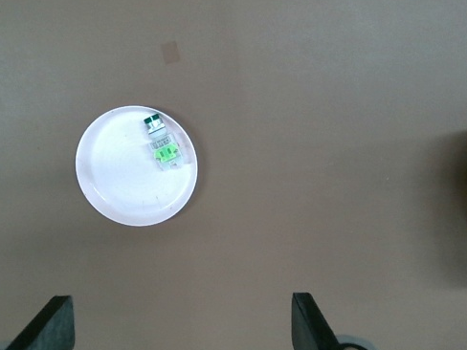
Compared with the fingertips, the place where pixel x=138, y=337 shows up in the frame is lower.
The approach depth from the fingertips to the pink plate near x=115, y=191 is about 41.7 centimetres.
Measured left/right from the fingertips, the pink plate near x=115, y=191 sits 13.7 centimetres to the left.
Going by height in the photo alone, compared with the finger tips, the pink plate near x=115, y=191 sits higher.
